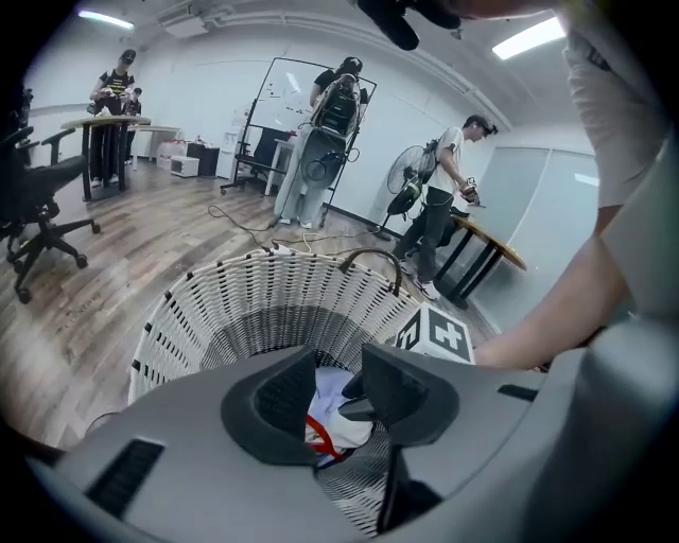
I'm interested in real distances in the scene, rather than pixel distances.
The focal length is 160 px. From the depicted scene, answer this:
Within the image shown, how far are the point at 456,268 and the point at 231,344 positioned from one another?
118.40 inches

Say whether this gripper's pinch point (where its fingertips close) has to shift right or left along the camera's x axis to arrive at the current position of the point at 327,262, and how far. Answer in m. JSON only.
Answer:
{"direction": "left", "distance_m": 0.029}

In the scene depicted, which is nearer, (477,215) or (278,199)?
(278,199)

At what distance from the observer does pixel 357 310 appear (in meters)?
0.36

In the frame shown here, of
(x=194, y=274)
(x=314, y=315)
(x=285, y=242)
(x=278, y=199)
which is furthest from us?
(x=278, y=199)

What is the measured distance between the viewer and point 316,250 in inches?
47.23

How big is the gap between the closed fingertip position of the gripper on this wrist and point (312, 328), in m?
0.32

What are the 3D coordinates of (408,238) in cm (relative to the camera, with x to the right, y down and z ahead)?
(73.4, -33.2, 156.9)

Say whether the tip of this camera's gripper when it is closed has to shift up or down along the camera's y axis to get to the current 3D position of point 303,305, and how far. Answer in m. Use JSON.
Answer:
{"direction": "down", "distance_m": 0.030}

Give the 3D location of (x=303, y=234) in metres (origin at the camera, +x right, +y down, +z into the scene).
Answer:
(-0.292, -0.303, 1.347)

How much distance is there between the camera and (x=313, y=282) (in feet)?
1.09

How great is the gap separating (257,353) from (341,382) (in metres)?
0.23

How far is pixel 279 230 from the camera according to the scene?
124.1 cm

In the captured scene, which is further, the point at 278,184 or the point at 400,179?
the point at 278,184

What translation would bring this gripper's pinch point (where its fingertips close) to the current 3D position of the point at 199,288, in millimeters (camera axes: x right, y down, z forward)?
(-193, -28, 67)

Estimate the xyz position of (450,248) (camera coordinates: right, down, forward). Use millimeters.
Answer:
(2023, -387, 2545)

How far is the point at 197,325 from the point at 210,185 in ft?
7.72

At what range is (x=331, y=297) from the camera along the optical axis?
0.36 meters

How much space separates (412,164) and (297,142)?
1750mm

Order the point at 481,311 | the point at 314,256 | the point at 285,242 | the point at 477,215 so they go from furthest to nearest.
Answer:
the point at 477,215, the point at 481,311, the point at 285,242, the point at 314,256

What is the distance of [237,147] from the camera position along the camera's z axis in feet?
6.03

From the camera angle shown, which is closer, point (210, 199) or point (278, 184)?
point (210, 199)

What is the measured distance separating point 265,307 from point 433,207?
4.791 feet

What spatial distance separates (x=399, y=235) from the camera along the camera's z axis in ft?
9.46

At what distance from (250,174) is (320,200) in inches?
61.23

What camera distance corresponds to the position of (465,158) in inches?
80.12

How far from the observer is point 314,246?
4.076 ft
